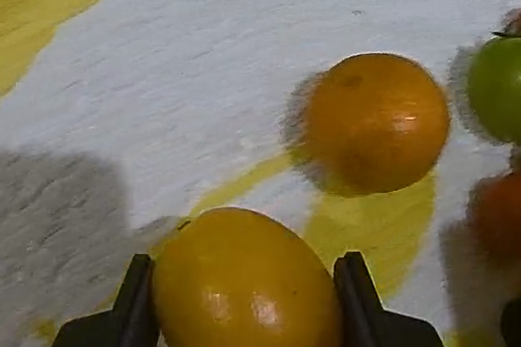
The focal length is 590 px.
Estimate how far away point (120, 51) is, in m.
0.16
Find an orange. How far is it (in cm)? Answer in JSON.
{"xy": [244, 301], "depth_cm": 10.0}
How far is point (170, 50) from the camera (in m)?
0.16
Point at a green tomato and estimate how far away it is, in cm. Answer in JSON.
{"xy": [519, 79], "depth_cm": 16.4}
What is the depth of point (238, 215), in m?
0.11
